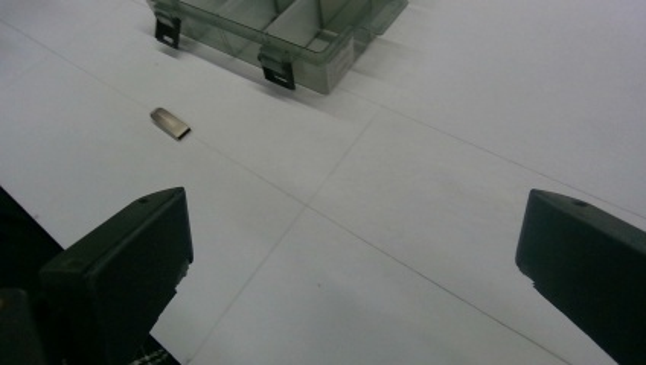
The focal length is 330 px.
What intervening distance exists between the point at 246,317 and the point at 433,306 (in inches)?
3.93

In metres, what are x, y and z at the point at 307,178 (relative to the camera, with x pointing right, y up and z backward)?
(-0.010, 0.002, -0.217)

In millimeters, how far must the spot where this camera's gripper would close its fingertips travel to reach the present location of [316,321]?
92

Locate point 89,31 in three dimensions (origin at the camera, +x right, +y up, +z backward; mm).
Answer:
(-230, 149, -323)

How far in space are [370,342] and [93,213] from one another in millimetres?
197

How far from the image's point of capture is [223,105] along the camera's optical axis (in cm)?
25.6

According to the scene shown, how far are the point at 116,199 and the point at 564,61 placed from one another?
33.4cm

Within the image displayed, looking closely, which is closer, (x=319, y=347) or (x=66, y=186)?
(x=319, y=347)

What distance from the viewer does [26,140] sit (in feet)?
0.856

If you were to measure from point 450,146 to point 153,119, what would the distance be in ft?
0.718

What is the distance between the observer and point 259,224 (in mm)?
205

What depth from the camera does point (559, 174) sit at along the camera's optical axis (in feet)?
0.655

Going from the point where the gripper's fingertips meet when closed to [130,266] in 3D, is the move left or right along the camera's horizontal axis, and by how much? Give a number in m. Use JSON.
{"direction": "left", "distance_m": 0.047}

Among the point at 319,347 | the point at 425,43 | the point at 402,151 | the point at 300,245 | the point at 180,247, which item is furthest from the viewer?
the point at 425,43

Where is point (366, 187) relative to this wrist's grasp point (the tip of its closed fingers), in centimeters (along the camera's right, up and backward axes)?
(1.9, 0.3, -9.6)

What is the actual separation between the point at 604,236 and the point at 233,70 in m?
0.265

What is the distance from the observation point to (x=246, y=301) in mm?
183

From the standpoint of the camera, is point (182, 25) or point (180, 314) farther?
point (182, 25)

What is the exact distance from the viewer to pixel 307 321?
6.89 inches

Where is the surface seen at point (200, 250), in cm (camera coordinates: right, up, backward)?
(-7.4, -4.2, -20.1)

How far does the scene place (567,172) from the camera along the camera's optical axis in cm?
20.0

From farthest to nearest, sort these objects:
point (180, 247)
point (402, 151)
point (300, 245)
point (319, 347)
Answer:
point (402, 151)
point (300, 245)
point (319, 347)
point (180, 247)

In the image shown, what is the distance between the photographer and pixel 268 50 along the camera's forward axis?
23.1 centimetres

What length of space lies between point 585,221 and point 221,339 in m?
0.170

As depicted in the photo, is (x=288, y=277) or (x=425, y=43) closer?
(x=288, y=277)

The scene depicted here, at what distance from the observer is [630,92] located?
222 millimetres

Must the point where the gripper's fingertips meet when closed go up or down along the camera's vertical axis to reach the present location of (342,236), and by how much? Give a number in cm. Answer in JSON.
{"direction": "down", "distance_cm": 2.6}
